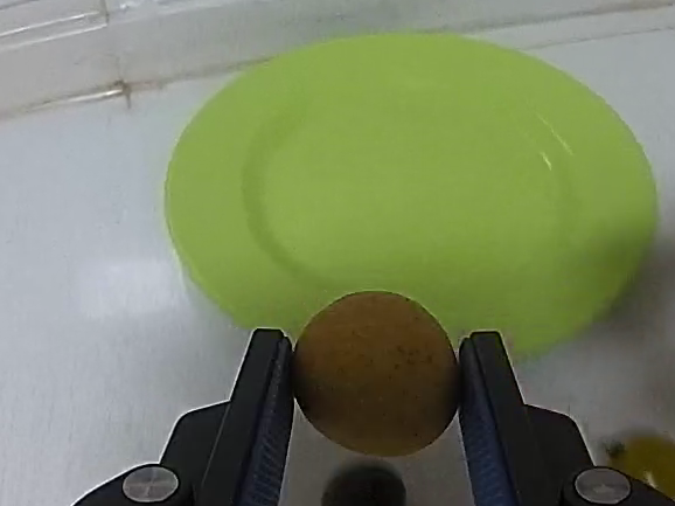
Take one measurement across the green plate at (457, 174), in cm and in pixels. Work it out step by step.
Real size ≈ 21.7 cm
Edge pixels: (169, 166), (655, 210)
Size in the image = √((655 − 169)² + (210 − 166)²) = 488 px
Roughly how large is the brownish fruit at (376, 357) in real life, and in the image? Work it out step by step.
Real size ≈ 2.7 cm
Edge pixels: (376, 292), (376, 456)
Size in the image = 456 − 292 = 164 px
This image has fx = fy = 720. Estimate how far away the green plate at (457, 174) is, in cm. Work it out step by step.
Depth = focal length × real size / size in the image = 720 × 21.7 / 488 = 32.0 cm
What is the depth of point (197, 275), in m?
0.268
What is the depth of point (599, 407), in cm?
24.5
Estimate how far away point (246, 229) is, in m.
0.297
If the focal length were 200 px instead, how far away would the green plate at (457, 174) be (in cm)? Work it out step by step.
Depth = focal length × real size / size in the image = 200 × 21.7 / 488 = 8.9 cm
